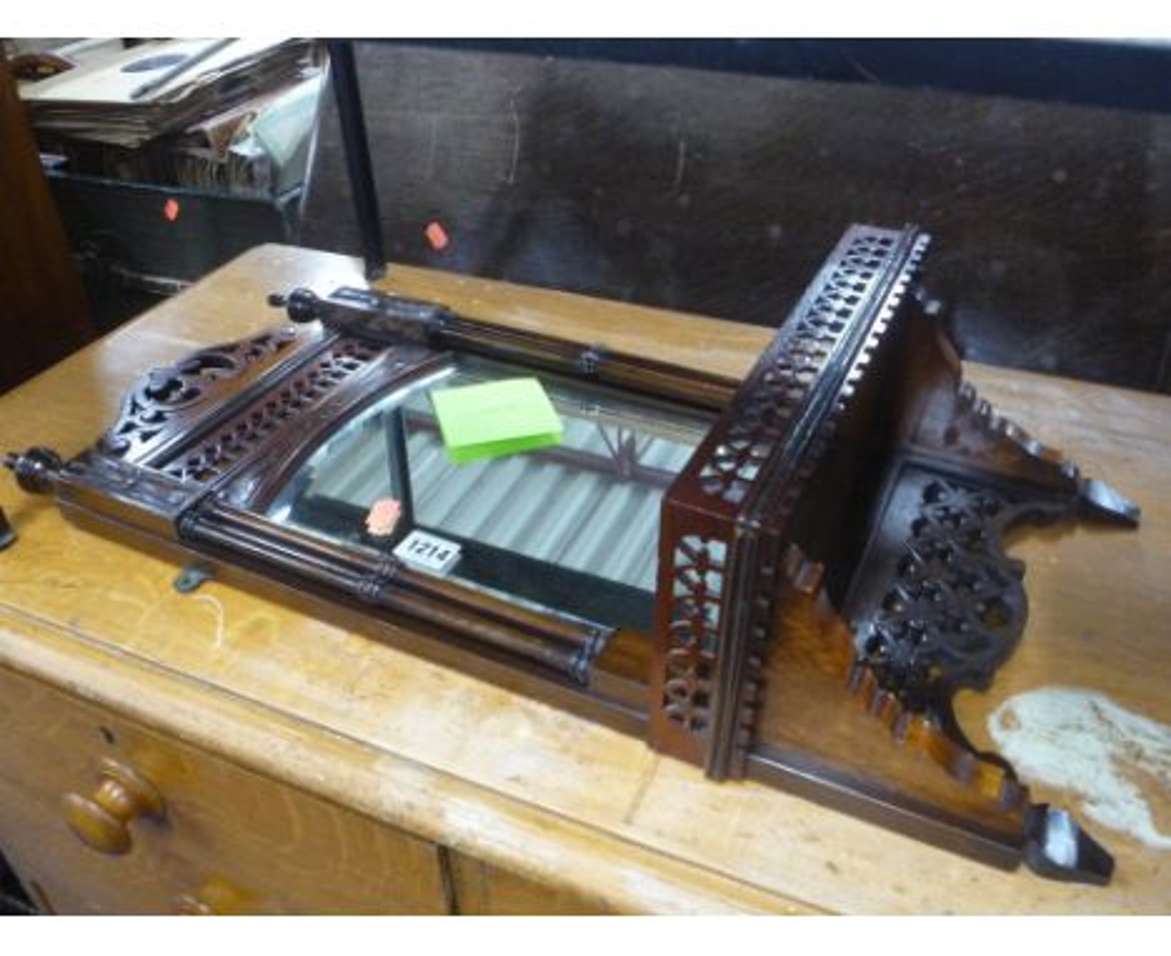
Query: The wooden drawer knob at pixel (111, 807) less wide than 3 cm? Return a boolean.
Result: False
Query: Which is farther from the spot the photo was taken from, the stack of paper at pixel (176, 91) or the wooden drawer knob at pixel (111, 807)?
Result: The stack of paper is further.
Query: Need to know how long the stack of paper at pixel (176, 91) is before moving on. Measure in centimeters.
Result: My estimate is 29.3 cm.
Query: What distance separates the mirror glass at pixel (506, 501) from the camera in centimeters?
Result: Roughly 105.5 cm from the viewpoint.
